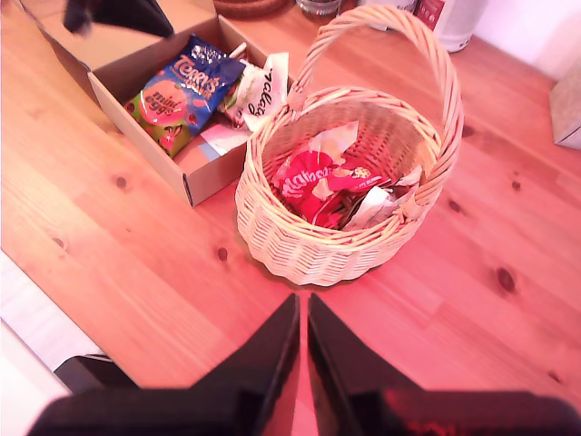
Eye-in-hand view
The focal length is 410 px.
Operator: More than 4 inches wide: is that true of the basket? (Y/N)
Robot: Y
Operator: Which one is more in the foreground, the blue bag or the basket?
Robot: The basket
